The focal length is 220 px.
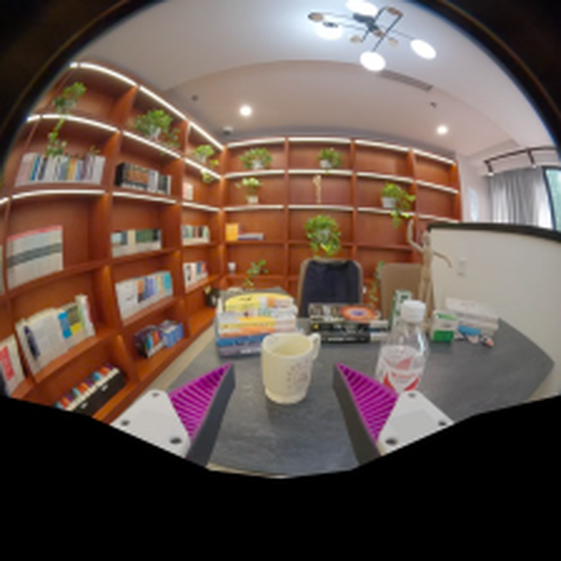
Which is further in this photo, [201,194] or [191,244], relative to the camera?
[201,194]

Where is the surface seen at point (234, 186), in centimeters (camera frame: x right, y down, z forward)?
(-60.1, -118.7, 257.6)

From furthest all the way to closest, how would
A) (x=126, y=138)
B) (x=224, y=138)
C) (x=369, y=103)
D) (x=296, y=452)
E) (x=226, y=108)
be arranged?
(x=224, y=138)
(x=226, y=108)
(x=369, y=103)
(x=126, y=138)
(x=296, y=452)

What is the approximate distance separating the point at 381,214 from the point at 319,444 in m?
2.65

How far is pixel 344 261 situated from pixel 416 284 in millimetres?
488

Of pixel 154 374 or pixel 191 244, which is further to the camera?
pixel 191 244

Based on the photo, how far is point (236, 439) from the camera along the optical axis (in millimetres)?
260

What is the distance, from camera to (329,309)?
0.72 m

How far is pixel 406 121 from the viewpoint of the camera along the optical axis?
162.8 centimetres

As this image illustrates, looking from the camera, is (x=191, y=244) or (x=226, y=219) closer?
(x=191, y=244)

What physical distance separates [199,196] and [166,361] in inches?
71.75

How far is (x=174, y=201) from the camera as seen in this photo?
5.220 ft

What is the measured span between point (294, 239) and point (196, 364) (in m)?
2.30

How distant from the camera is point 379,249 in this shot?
250.9cm

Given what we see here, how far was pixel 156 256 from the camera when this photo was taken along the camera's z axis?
1722mm

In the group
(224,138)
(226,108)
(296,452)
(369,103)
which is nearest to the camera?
(296,452)

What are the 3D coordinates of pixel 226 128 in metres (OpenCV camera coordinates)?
(-0.662, -1.825, 2.127)

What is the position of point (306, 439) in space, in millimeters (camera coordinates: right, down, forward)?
(38, 242, 264)

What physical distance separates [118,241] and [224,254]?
1537 millimetres

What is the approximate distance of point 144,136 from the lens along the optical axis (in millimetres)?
1026

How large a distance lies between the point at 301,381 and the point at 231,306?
30.9cm

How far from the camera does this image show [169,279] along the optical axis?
175.2 cm

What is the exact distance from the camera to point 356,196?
2.38 m
